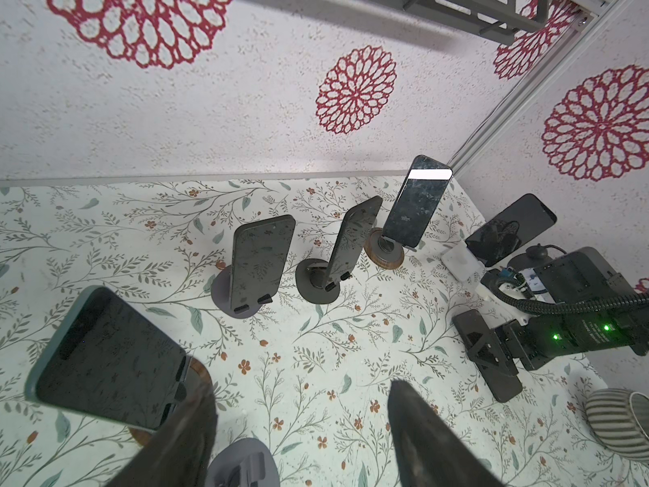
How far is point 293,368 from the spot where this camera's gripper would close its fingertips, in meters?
0.322

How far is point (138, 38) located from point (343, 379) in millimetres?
516

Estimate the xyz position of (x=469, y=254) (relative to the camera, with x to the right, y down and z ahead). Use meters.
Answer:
(0.335, 0.023, 0.662)

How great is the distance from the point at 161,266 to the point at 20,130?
25.8 cm

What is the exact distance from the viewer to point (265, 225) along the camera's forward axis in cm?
28.0

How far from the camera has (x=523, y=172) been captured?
2.468 ft

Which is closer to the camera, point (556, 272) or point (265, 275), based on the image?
point (265, 275)

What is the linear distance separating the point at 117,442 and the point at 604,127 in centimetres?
97.8

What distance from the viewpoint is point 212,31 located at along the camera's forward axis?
35.9 centimetres

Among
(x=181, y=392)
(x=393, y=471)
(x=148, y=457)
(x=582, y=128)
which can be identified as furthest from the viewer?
(x=582, y=128)

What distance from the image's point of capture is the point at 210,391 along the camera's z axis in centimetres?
8.8

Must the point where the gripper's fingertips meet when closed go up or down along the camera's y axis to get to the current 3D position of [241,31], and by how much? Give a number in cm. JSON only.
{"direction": "up", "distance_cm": 33.1}

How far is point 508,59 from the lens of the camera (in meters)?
0.630

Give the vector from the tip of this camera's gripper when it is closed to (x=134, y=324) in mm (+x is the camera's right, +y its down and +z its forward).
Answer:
(-149, 13, 121)

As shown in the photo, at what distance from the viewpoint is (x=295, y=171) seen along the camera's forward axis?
2.087ft

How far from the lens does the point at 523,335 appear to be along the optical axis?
0.445 meters

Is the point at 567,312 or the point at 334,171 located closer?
the point at 567,312

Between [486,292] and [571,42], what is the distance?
0.537 meters

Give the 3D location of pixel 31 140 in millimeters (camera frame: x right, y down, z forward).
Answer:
(-426, -140, 363)

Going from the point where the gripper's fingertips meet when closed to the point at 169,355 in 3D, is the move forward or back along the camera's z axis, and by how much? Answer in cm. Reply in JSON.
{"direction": "forward", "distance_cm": 17.1}

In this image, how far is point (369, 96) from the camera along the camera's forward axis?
1.841 feet

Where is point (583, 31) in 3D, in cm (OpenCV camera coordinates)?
(53.9, -41.3, 60.5)

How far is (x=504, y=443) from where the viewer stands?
457mm

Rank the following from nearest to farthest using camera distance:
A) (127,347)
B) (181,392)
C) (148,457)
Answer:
(148,457), (127,347), (181,392)

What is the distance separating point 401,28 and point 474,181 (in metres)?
0.532

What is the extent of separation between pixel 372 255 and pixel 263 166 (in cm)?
29.2

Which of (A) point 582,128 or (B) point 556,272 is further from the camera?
(A) point 582,128
